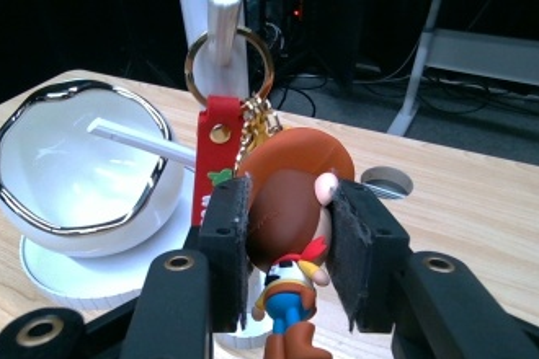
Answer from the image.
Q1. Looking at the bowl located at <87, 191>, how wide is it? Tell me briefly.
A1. About 13.1 cm across.

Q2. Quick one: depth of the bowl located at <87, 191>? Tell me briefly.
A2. The bowl located at <87, 191> sits about 30.5 cm away.

